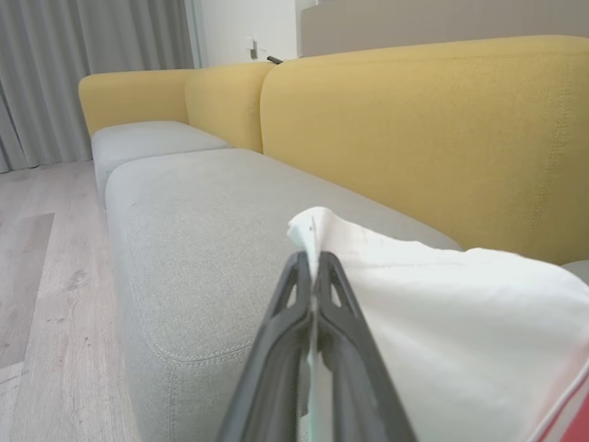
Q1. Give the depth of the yellow backrest at (446, 136) relative to the camera. Report lengths in meters.
A1. 0.652m

Q2. Would the surface at (479, 52) be more than 0.79m from the camera in this shot?
A2. nope

Q3. The surface at (235, 127) to the yellow backrest at (446, 136), how far in meters?
A3. 1.137m

Q4. Does the surface at (227, 8) appear deeper in the image than the surface at (235, 127)?
A4. yep

Q5. 1.1m — is the surface at (46, 25) closer than that to the camera?
A5. nope

Q6. From where this photo was taken, how far away is the surface at (518, 123) in meters?
A6. 0.533m

Q7. Between the surface at (479, 52) and the surface at (46, 25), what's the distance in meters?
A7. 3.129m

